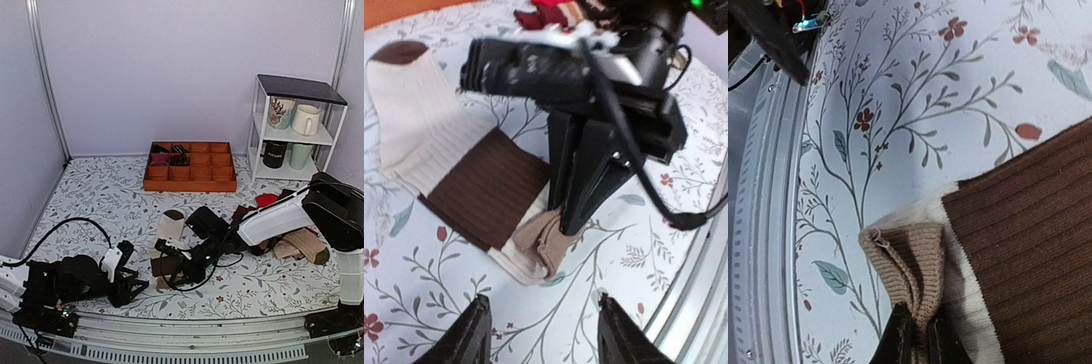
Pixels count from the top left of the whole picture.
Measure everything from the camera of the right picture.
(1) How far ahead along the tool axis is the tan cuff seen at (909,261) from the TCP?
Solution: approximately 0.9 centimetres
